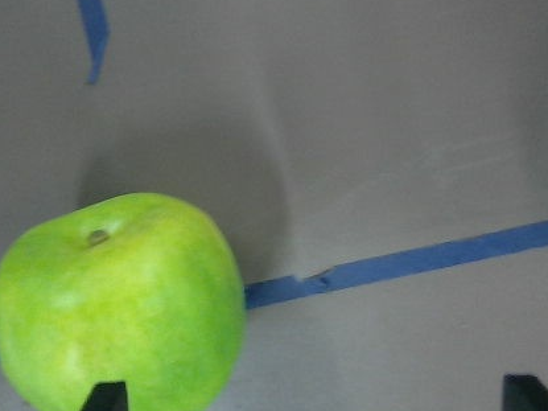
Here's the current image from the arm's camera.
pixel (x=469, y=395) depth from viewpoint - 252 millimeters
nearest pick (pixel (x=365, y=87), pixel (x=103, y=342)) - pixel (x=103, y=342)
which nearer pixel (x=428, y=198) or pixel (x=149, y=261) - pixel (x=149, y=261)
greater camera distance (pixel (x=41, y=357), pixel (x=477, y=208)) - pixel (x=477, y=208)
point-to-point distance pixel (x=41, y=357)–pixel (x=469, y=395) - 164 millimeters
